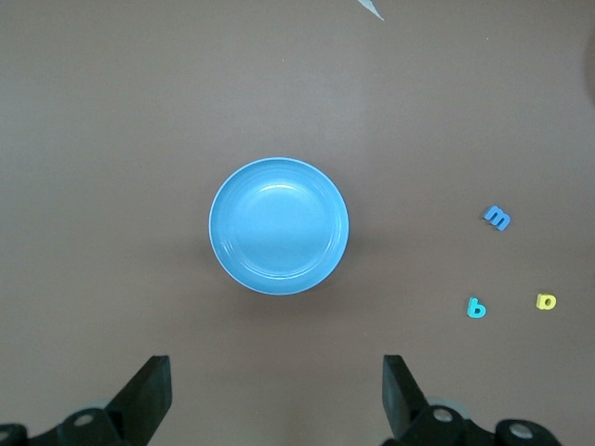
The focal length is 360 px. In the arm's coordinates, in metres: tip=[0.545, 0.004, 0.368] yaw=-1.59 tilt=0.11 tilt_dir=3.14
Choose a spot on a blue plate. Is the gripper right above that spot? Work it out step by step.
Blue plate: pixel (277, 220)
Going straight down, the gripper lands at: (292, 220)
Error right in the image ≈ -0.023 m
Error up in the image ≈ 0.001 m
Image right, in the arm's axes = (cos(yaw), sin(yaw)) = (cos(-1.59), sin(-1.59)) = (-0.019, -1.000)
Image up, in the arm's axes = (-sin(yaw), cos(yaw)) = (1.000, -0.019)
Move = error right · image right + error up · image up = -0.023 · (-0.019, -1.000) + 0.001 · (1.000, -0.019) = (0.001, 0.023) m
Goal = tip + move = (0.545, 0.004) + (0.001, 0.023) = (0.546, 0.027) m
Length of the move = √(0.001² + 0.023²) = 0.023 m
Lined up (within 0.02 m)? 0.023 ≥ 0.02, so no
